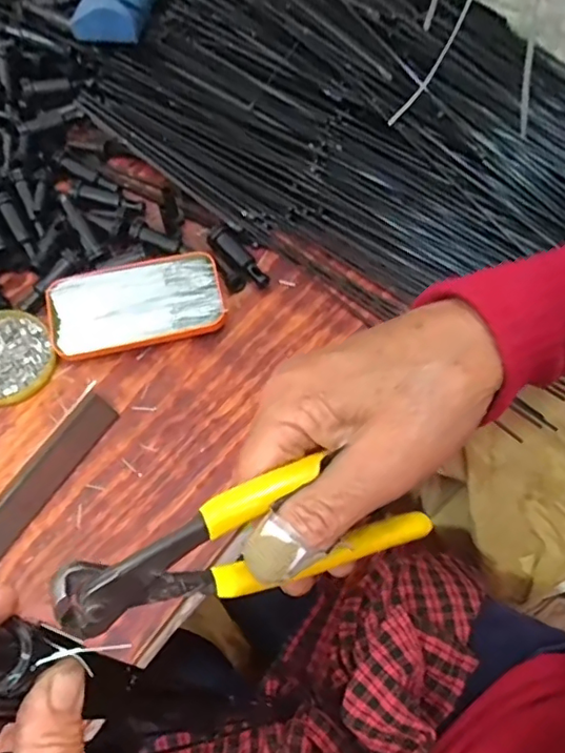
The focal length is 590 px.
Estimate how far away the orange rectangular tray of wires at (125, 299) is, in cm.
50.2
